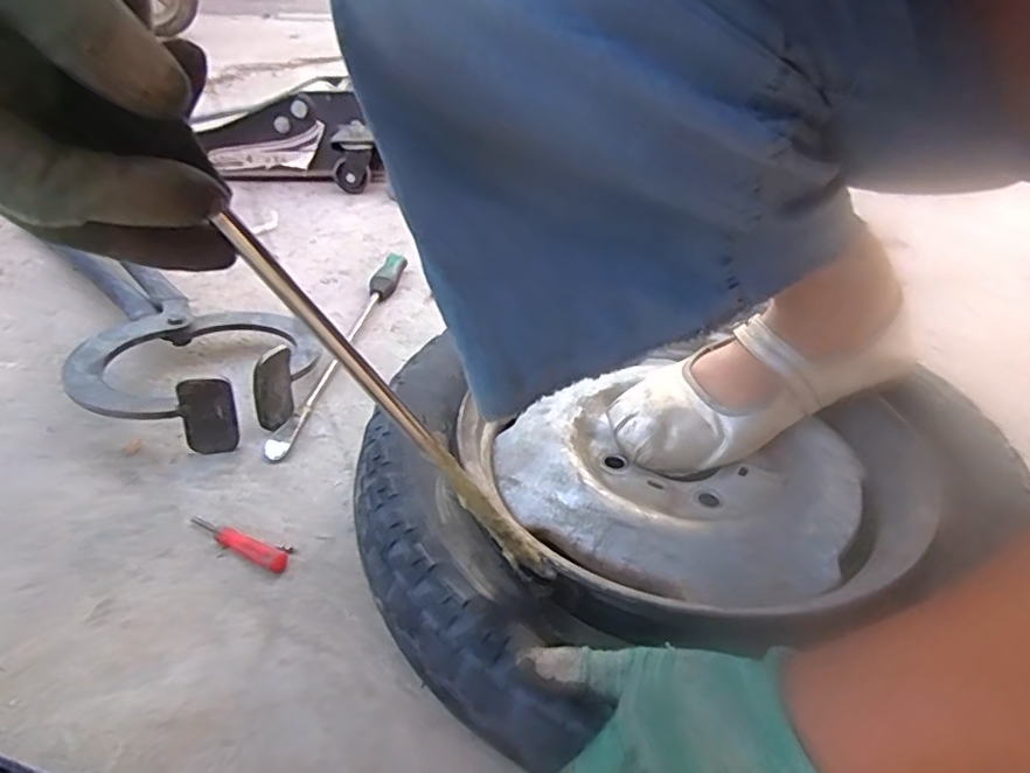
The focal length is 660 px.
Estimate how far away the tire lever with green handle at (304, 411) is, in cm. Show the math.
Edges: (402, 255), (269, 461)
Physical size across the view ≈ 26.6 cm
Size in the image = sqrt((402 - 269)^2 + (461 - 255)^2) = 245 px
Depth = focal length * physical size / size in the image = 660 * 26.6 / 245 = 71.7 cm
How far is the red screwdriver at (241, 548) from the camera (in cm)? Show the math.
Edges: (191, 521), (288, 560)
Physical size across the view ≈ 7.5 cm
Size in the image = sqrt((288 - 191)^2 + (560 - 521)^2) = 105 px
Depth = focal length * physical size / size in the image = 660 * 7.5 / 105 = 47.1 cm
